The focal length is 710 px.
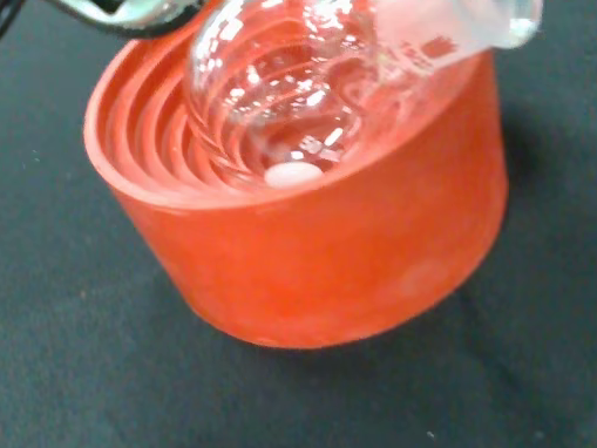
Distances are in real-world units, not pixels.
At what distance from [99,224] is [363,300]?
0.103 meters

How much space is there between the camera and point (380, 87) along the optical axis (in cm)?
15.2

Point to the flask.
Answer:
(296,76)

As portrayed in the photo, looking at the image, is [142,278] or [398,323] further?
[142,278]

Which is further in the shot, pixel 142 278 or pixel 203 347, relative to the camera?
pixel 142 278

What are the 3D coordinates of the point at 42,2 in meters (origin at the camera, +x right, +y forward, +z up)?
(-0.124, 0.353, 0.108)

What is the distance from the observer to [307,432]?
155mm

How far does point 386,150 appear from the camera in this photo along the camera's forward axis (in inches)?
5.31

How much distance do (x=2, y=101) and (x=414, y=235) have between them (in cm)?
21.3

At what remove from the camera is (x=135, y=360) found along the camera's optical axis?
0.598ft

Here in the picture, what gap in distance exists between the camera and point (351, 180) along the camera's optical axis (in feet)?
0.442

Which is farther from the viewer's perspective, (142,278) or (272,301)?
(142,278)

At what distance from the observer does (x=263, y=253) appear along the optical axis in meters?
0.145

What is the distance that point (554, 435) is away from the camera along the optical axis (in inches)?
5.50

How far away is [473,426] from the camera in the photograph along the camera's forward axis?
0.145 metres

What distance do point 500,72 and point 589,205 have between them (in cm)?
6.1

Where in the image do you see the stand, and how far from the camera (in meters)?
[307,235], 0.142 meters

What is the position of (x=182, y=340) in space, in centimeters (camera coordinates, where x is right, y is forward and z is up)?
(-3.0, 18.2, -3.0)

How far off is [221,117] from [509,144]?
8.1 cm
